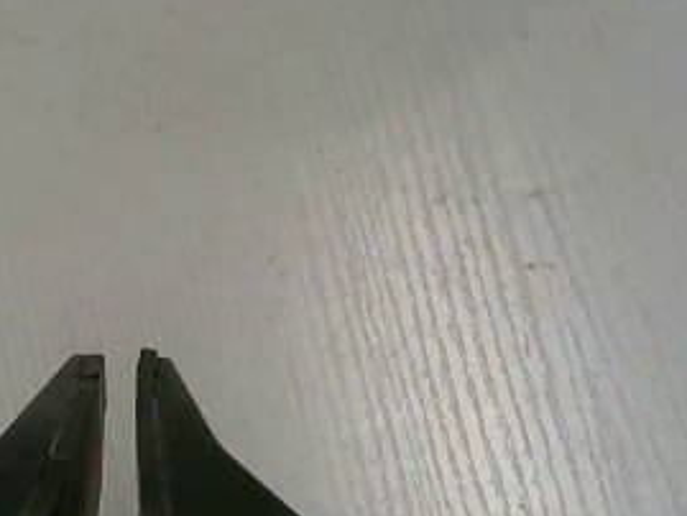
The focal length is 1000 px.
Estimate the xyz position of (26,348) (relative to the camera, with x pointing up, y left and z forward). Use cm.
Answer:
(-2.8, 9.6, 29.4)

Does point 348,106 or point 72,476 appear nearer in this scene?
point 72,476

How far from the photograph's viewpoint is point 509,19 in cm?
32.1

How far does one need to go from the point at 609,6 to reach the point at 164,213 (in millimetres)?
149

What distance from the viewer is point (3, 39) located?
0.321 metres

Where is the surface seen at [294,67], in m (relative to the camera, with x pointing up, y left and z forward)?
(0.060, 0.016, 0.317)

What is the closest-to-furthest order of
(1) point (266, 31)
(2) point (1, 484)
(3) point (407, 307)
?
(2) point (1, 484)
(3) point (407, 307)
(1) point (266, 31)

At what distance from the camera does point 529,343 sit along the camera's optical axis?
296 mm

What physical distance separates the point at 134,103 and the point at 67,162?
2.8 cm

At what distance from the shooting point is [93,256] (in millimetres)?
301

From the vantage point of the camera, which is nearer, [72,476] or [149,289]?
[72,476]

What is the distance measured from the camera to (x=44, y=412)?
0.115 metres

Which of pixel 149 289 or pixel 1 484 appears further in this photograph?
pixel 149 289

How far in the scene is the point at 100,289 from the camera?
299 mm

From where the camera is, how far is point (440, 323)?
11.69 inches

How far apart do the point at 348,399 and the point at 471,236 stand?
6.0cm

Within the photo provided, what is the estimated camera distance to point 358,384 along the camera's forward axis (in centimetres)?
29.2

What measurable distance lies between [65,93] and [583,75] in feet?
0.525

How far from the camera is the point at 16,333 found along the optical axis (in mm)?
295

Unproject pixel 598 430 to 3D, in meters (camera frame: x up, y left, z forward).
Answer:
(-0.047, -0.068, 0.289)

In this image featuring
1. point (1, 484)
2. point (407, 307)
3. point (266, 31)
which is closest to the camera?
point (1, 484)

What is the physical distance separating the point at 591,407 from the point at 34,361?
6.31 inches

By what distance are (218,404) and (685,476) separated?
0.419 feet
